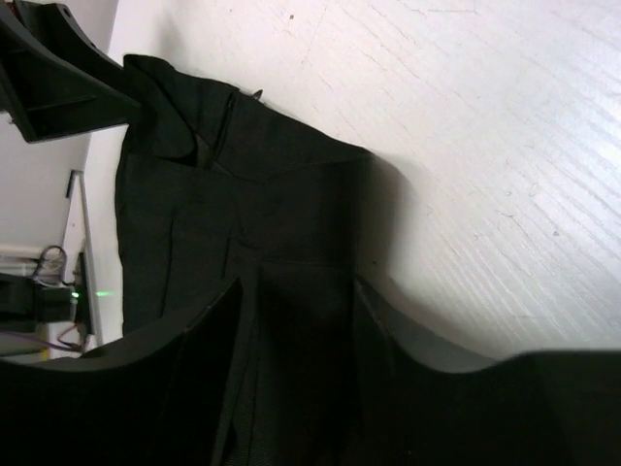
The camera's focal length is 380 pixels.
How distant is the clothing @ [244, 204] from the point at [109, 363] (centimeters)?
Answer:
17.4
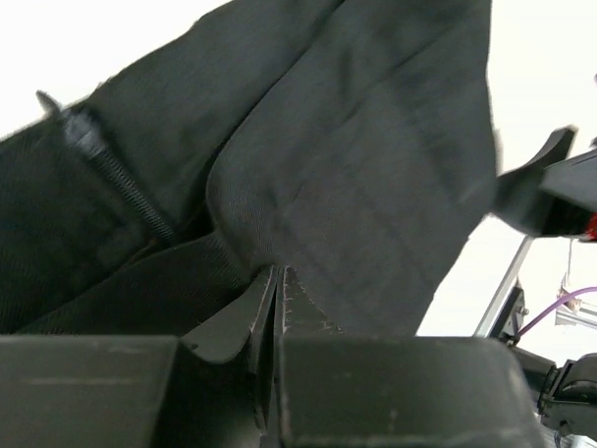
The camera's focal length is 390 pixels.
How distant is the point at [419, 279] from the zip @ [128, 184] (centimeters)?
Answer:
18.3
